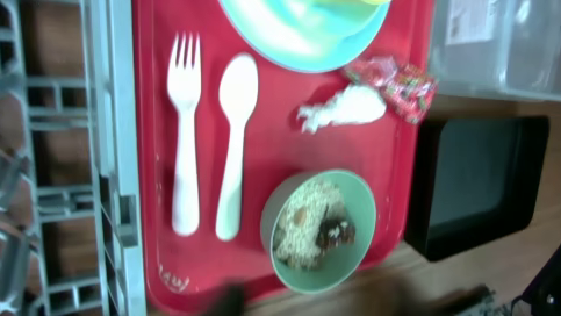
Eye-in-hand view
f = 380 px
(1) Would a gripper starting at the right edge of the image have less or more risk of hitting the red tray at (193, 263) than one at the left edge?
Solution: Less.
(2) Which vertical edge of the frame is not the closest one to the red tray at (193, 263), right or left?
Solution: Right.
